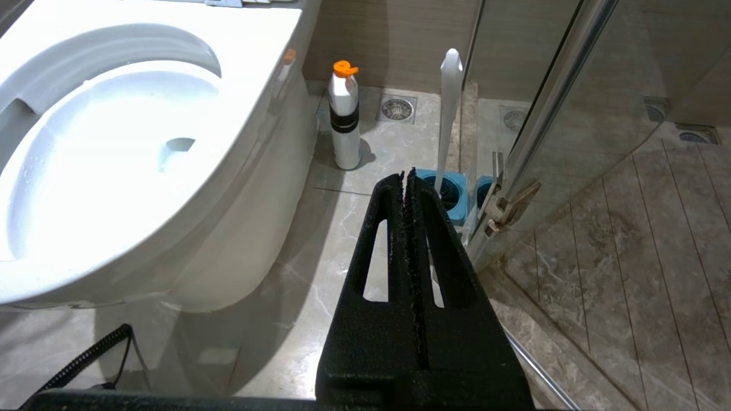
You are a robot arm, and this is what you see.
Quick one: the brush at pixel (449,110) or the orange cap at pixel (343,68), which is farther out from the camera?
the orange cap
Compute the depth of point (388,83) in camera coordinates.
around 1.040 meters
Which has more distance from the camera: point (41,125) or point (94,331)?
point (94,331)
